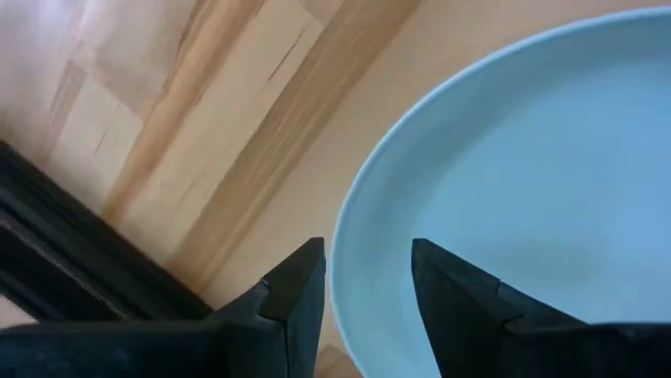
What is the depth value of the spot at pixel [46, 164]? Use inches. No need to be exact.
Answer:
~7 in
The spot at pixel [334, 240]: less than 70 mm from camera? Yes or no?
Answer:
No
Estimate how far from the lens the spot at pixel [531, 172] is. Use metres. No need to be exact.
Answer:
~0.12 m
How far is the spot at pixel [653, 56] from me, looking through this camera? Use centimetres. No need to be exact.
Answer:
~10 cm
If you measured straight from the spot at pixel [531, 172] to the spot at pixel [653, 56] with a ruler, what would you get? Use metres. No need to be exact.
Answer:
~0.05 m
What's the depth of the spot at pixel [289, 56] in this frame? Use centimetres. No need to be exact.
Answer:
~13 cm
